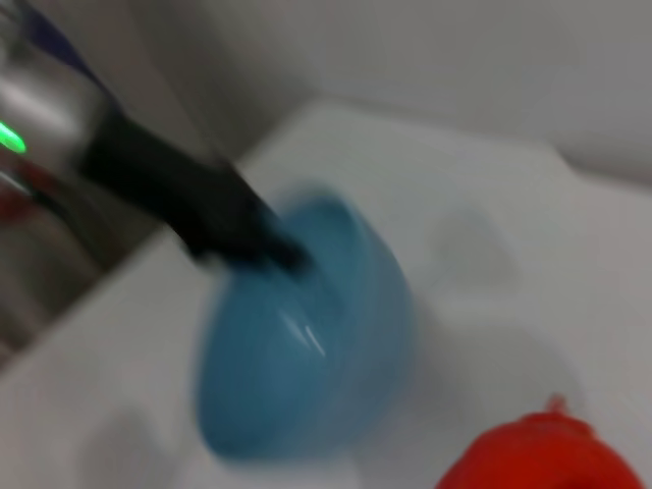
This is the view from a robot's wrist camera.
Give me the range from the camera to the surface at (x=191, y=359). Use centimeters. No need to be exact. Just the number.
56
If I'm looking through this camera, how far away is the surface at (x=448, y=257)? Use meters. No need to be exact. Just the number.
0.50
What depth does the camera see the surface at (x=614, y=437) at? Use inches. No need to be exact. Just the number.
14
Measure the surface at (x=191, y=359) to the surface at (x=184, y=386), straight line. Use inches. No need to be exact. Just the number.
1
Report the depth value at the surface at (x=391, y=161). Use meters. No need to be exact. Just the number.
0.63
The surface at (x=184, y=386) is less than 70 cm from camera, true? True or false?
True
